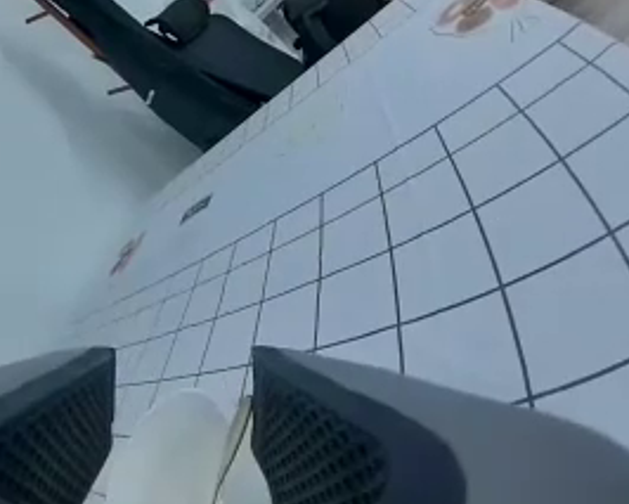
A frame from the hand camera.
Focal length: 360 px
the point at (502, 237) camera depth (cm): 23.8
depth reading for the cup @ (183, 481) (cm): 19.9
the point at (502, 237) / the cup @ (183, 481) distance (cm): 24.5
true distance the point at (509, 105) to the point at (441, 252) (cm): 14.2
which nearer the point at (509, 105) or the point at (195, 292): point at (509, 105)
more distant of the point at (154, 301) / the point at (441, 252): point at (154, 301)
distance from the point at (154, 301) to the point at (195, 292) (cm): 10.8
3D dist the point at (164, 320) to the point at (450, 320) (cm): 36.2
